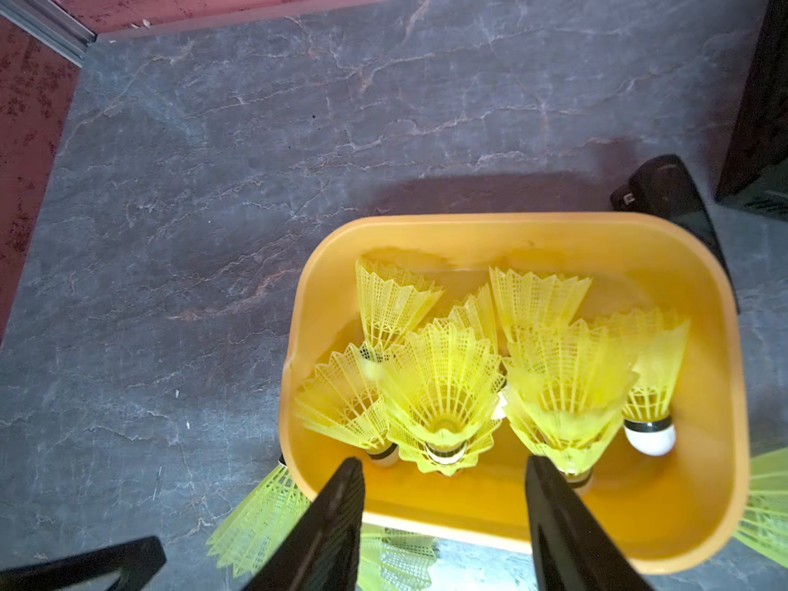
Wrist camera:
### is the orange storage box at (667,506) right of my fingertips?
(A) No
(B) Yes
B

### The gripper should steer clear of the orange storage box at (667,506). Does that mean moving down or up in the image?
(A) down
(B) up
B

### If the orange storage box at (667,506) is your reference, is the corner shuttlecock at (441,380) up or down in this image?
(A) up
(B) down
A

